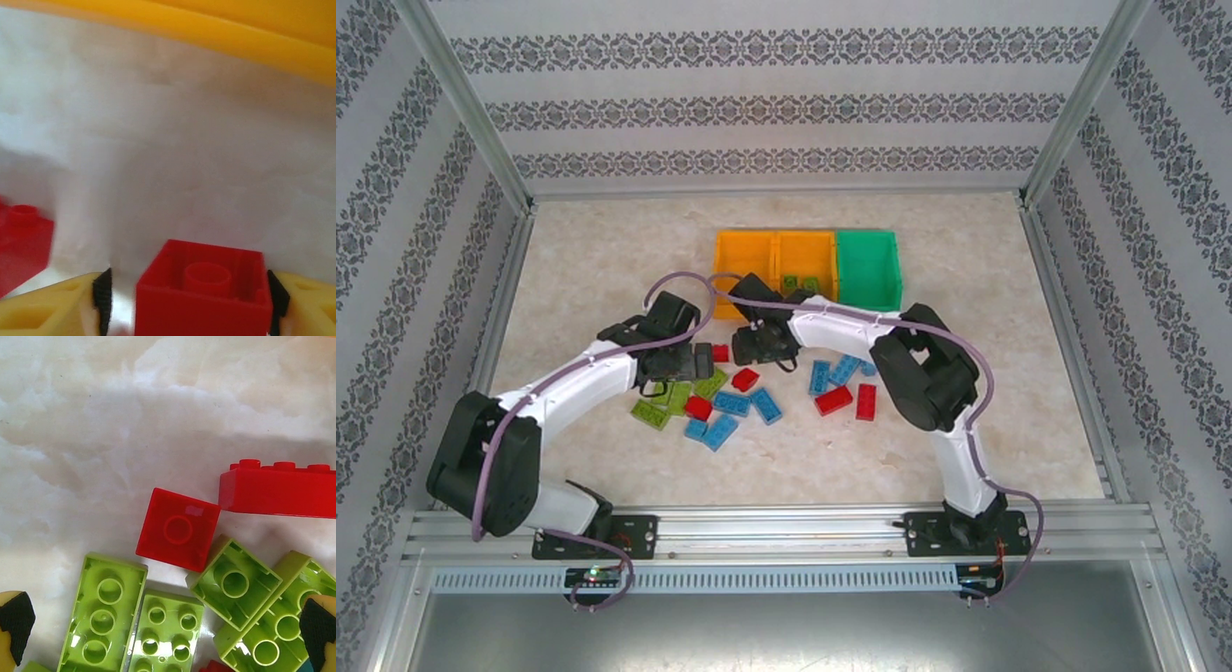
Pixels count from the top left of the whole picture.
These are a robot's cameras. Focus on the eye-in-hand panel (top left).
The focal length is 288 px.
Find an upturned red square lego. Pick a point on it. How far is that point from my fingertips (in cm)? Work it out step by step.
Where the fingertips would meet: pixel (187, 286), depth ≈ 9.3 cm
Upturned red square lego: pixel (205, 306), depth ≈ 6.8 cm
Forward = object depth - fingertip depth = 6.8 - 9.3 = -2.5 cm
Right of the fingertips ≈ 0.4 cm
Down from the fingertips ≈ -0.5 cm
Distance = √(forward² + right² + down²) = √((-2.5)² + 0.4² + (-0.5)²) = 2.6 cm
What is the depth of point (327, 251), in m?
0.09
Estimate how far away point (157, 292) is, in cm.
6.9
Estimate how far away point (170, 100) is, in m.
0.09
